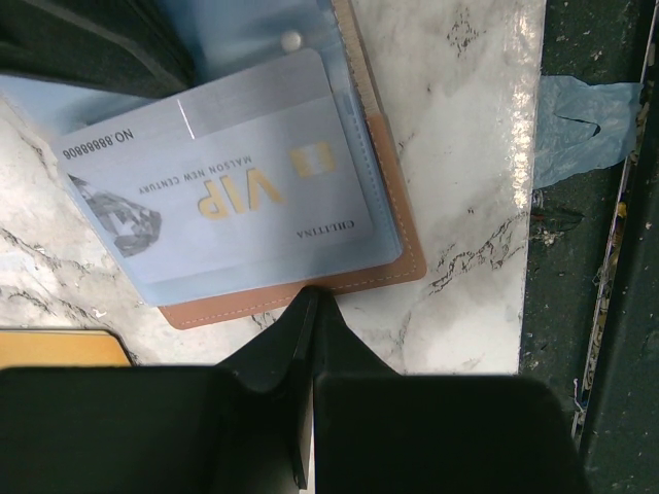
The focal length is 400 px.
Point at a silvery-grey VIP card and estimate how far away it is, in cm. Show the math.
Pixel: (230, 172)
Edges: (183, 93), (242, 264)
Size in the image = sqrt((242 - 183)^2 + (264 - 93)^2) = 181 px
Physical size ≈ 5.4 cm
Distance from the camera = focal length * physical size / size in the image = 400 * 5.4 / 181 = 11.9 cm
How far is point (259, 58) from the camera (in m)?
0.102
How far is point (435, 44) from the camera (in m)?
0.101
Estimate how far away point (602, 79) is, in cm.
11.3
